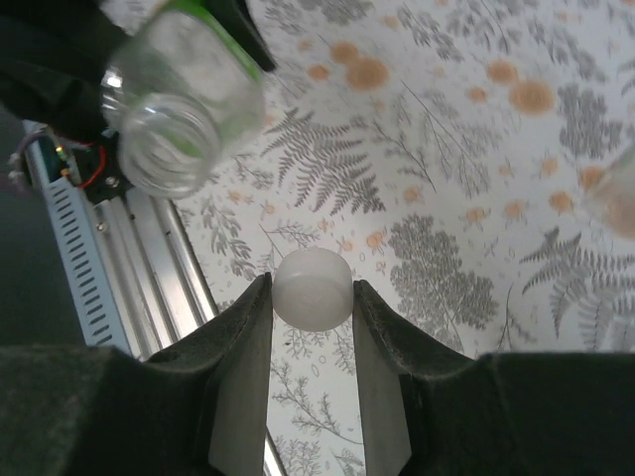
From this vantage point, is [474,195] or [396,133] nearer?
[474,195]

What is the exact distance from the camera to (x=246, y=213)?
0.403 meters

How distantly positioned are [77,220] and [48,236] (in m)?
0.038

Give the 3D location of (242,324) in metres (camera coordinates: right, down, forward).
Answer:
(-0.019, 0.022, 0.096)

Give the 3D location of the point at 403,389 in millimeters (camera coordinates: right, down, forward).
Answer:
(14, 25, 64)

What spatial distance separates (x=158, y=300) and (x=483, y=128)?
371 millimetres

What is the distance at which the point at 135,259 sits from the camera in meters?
0.406

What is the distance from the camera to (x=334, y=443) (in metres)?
0.324

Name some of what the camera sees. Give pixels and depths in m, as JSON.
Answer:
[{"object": "white cap", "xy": [313, 288], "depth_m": 0.135}]

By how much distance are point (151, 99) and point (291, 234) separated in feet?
0.824

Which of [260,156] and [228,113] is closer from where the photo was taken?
[228,113]

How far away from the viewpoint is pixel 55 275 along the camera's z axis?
0.415 m

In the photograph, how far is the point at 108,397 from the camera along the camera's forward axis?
0.038 meters

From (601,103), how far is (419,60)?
18.7 centimetres

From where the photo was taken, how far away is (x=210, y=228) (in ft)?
1.325

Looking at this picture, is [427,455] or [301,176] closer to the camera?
[427,455]

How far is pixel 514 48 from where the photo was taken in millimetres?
418

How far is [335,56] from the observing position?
0.450m
